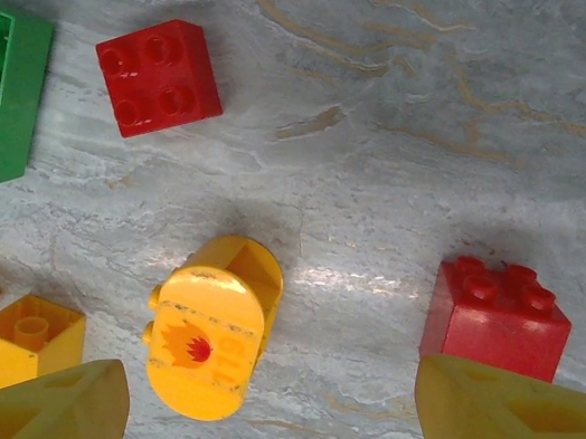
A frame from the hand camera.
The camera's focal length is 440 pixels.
<question>If the red square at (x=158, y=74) were moved slightly rightward in the frame, would it get farther from the yellow brick at (x=34, y=339) in the image?</question>
<answer>yes</answer>
<question>If someone pokes the right side of the yellow brick at (x=34, y=339) from the camera's perspective, does it slide closer or farther with respect to the red square?</question>
<answer>farther</answer>
